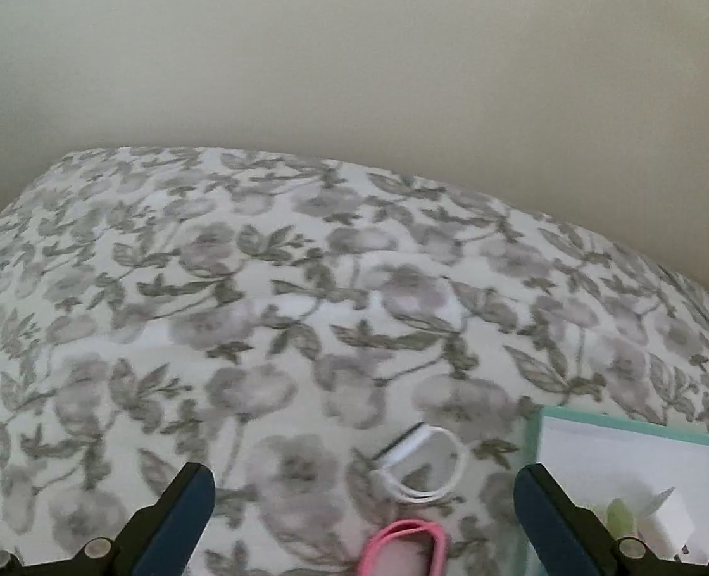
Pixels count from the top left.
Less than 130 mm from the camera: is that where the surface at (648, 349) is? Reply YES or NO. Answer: NO
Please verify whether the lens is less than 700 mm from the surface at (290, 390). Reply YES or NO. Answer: YES
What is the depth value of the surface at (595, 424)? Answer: The range from the camera to the surface at (595, 424) is 235 mm.
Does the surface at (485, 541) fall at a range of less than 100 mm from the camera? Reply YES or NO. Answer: NO
